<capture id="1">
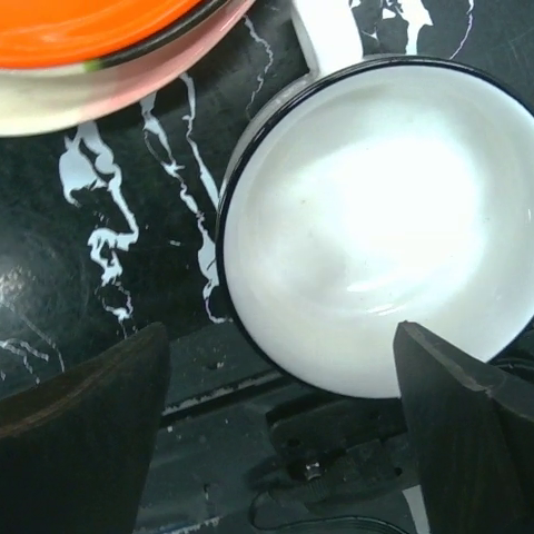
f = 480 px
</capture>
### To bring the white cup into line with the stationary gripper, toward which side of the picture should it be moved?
left

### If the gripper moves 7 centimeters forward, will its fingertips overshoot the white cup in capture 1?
yes

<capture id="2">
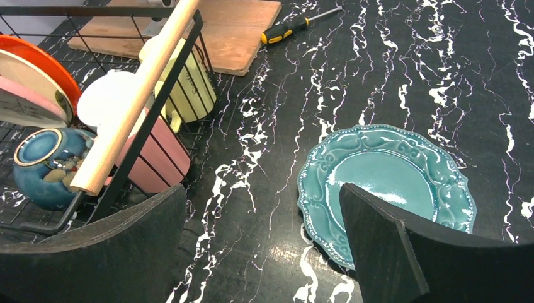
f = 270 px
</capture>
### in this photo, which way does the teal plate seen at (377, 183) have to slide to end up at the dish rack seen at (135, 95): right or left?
left

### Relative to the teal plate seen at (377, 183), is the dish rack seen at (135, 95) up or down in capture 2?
up

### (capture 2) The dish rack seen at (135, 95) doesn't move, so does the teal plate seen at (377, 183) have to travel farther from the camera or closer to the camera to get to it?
closer

